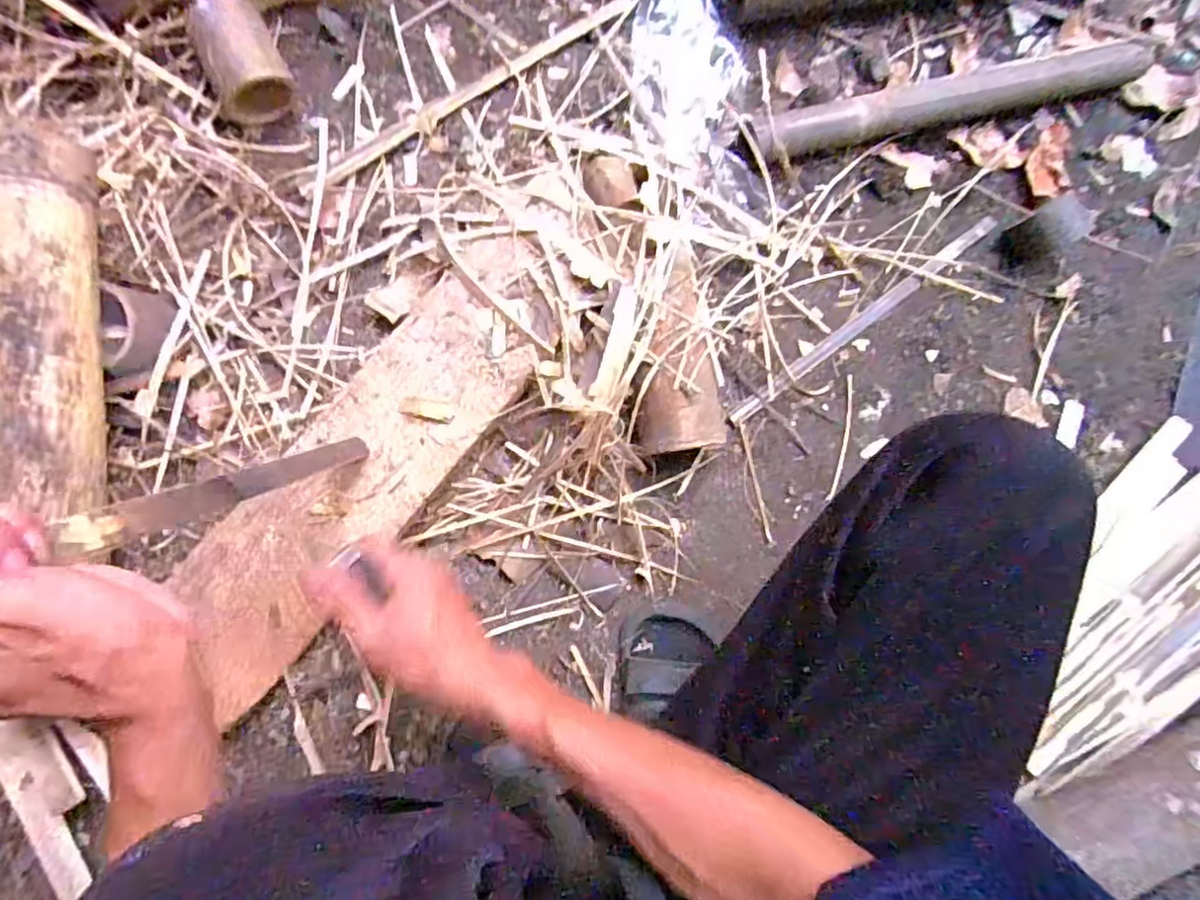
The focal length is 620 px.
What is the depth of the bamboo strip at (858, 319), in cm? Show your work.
Opposite edges: (731, 420), (995, 220)
True size ≈ 35.9 cm
Size in the image = √((995 - 731)² + (420 - 220)²) = 331 px
Distance = focal length · true size / size in the image = 620 · 35.9 / 331 = 67.2 cm
